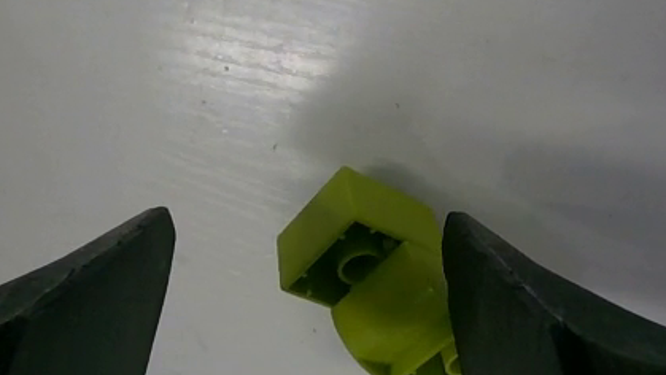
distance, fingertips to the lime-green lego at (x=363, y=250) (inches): 0.6
